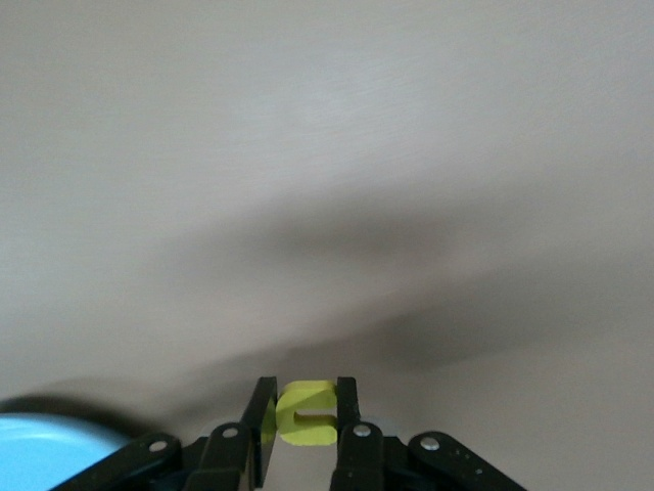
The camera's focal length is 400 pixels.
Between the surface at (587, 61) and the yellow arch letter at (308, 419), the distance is 7.3 inches.
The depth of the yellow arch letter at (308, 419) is 5.7 inches.
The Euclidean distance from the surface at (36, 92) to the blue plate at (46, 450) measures 6.9 inches.
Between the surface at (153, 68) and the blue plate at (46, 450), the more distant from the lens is the blue plate at (46, 450).
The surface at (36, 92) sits 7.0 inches from the camera.
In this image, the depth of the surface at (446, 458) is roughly 4.0 inches.
